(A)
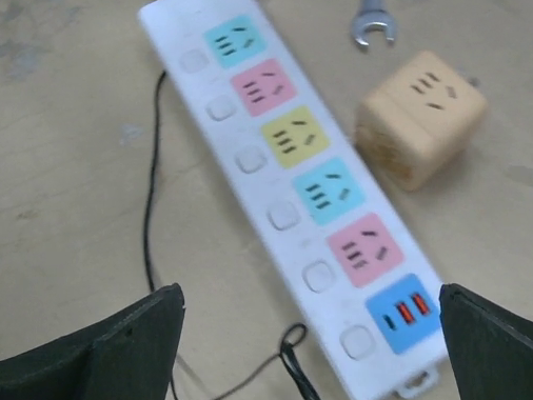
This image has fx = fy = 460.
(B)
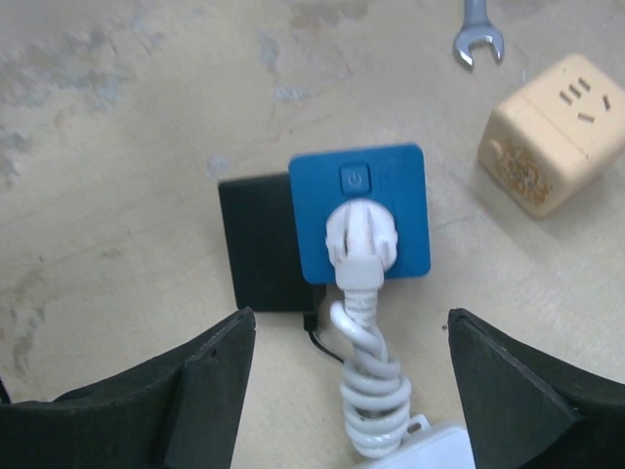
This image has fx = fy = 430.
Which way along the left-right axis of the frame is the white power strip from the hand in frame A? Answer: right
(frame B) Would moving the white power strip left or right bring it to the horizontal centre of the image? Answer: left
